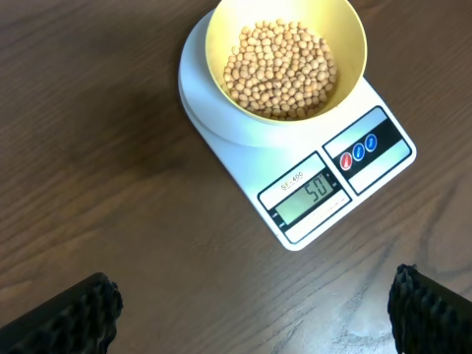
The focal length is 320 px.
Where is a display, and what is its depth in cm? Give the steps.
Location: (310, 195)
Endpoints: (281, 216), (328, 181)
Size in the image = sqrt((328 - 281)**2 + (216 - 181)**2) = 59 px
Physical size ~ 5.2 cm
Depth = focal length * physical size / size in the image = 320 * 5.2 / 59 = 28.2 cm
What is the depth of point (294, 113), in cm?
26.1
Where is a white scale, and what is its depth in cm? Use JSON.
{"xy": [308, 167], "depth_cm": 28.3}
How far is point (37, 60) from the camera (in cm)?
31.9
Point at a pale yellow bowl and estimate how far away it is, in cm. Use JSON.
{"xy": [327, 16], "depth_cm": 25.7}
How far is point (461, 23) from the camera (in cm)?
33.0
